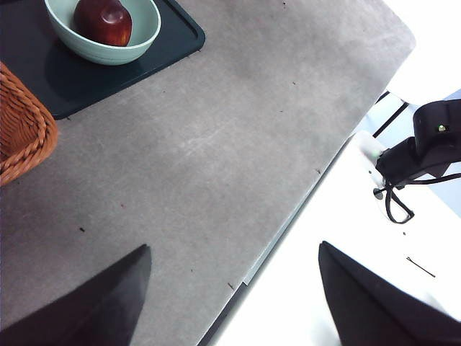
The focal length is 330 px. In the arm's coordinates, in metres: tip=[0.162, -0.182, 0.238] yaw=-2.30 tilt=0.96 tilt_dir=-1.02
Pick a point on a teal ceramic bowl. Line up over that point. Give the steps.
Teal ceramic bowl: pixel (142, 11)
Spot straight below the gripper: (147, 324)
Error right in the image ≈ -0.059 m
Error up in the image ≈ 0.341 m
Image right, in the arm's axes = (cos(yaw), sin(yaw)) = (cos(-2.30), sin(-2.30)) = (-0.666, -0.746)
Image up, in the arm's axes = (-sin(yaw), cos(yaw)) = (0.746, -0.666)
Move = error right * image right + error up * image up = -0.059 * (-0.666, -0.746) + 0.341 * (0.746, -0.666) = (0.294, -0.183) m
New position = tip + move = (0.162, -0.182) + (0.294, -0.183) = (0.456, -0.365) m
Length of the move = sqrt(0.294^2 + (-0.183)^2) = 0.346 m
Lined up before the move (within 0.02 m)? 0.346 >= 0.02, so no
